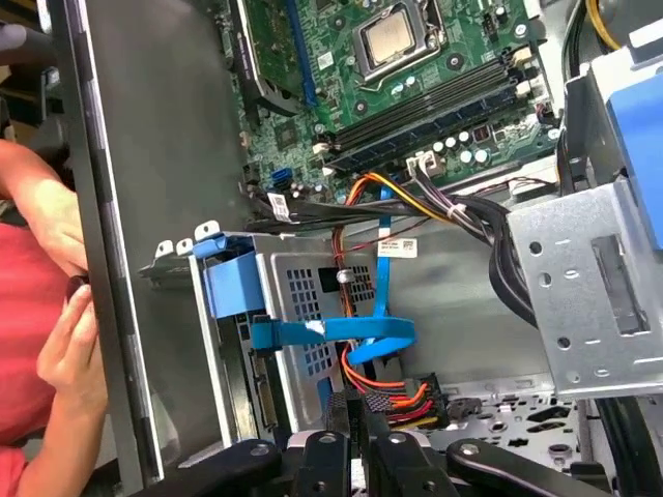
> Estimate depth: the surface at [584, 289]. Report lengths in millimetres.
That's 122 millimetres.
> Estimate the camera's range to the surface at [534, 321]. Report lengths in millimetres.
163 millimetres.
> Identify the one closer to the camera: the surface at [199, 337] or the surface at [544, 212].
The surface at [544, 212] is the nearer one.
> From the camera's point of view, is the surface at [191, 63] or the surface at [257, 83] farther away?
My answer is the surface at [191, 63].
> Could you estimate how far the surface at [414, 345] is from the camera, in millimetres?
About 318 millimetres.
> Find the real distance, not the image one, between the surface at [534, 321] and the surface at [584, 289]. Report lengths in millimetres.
The distance is about 44 millimetres.
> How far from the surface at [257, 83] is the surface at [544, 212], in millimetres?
223 millimetres or so.
